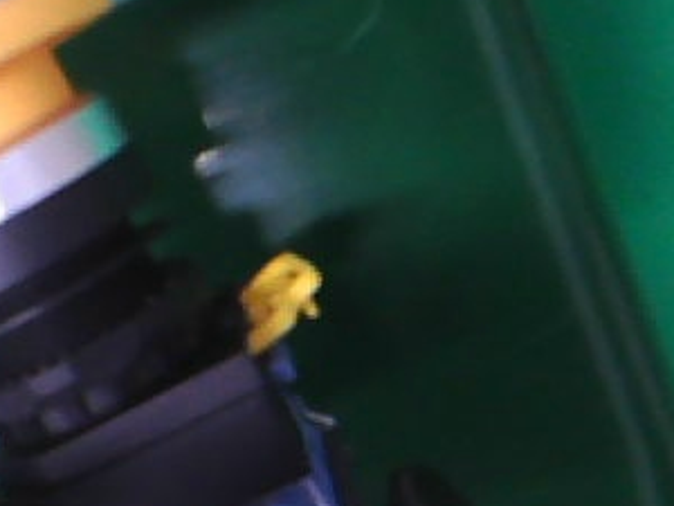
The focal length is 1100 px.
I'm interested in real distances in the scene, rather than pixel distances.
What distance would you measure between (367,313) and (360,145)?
0.023m

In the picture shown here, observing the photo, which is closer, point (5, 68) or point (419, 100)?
point (5, 68)

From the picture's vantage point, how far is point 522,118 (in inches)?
5.89

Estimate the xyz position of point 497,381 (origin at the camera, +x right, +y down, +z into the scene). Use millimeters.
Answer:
(21, 17, 154)

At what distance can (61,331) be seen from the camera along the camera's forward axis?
97 mm

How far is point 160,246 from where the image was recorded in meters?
0.149

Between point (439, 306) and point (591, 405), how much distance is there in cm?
2.4

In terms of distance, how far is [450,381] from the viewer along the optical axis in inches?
6.04

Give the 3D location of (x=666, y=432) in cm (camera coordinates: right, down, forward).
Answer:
(4.3, 2.4, 15.7)

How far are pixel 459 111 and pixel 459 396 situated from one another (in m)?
0.038

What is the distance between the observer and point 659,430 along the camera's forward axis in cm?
15.6

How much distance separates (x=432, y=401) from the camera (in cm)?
15.4

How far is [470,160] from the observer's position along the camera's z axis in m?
0.150

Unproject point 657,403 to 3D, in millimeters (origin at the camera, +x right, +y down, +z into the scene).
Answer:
(42, 20, 156)

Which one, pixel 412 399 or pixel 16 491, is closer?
pixel 16 491

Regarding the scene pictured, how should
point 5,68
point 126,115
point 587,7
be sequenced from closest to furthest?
point 5,68, point 126,115, point 587,7

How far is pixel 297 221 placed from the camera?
150 mm

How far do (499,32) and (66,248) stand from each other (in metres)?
0.074

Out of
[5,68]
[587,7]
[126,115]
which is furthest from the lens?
[587,7]

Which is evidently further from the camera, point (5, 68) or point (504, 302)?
point (504, 302)

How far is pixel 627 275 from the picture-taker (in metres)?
0.156

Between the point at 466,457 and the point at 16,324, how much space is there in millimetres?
78
